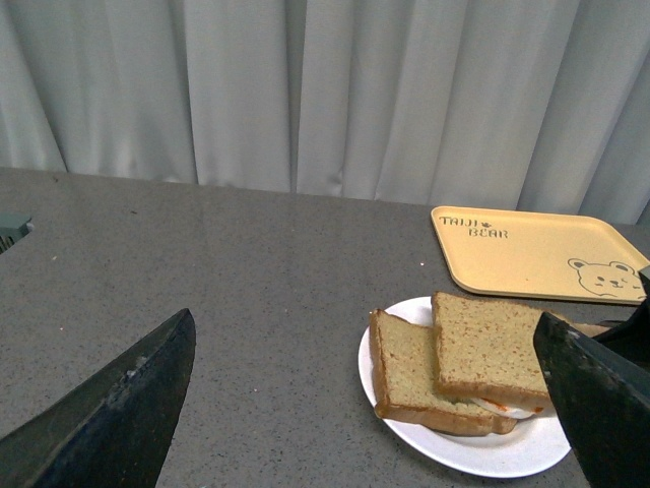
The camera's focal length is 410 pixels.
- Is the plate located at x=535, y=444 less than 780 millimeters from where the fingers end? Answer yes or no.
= yes
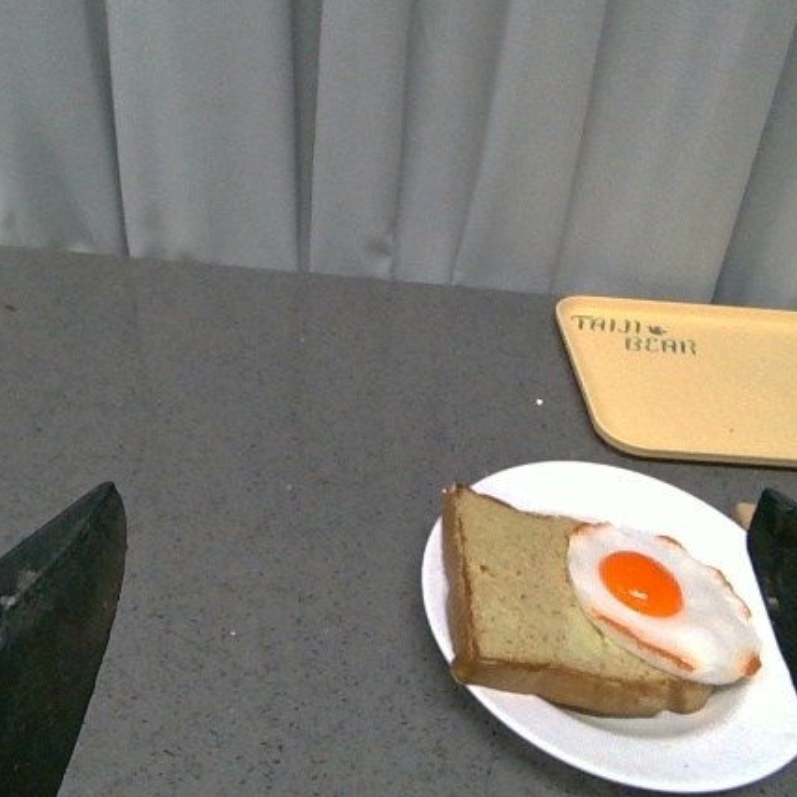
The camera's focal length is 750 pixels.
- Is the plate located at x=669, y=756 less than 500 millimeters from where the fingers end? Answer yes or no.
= yes
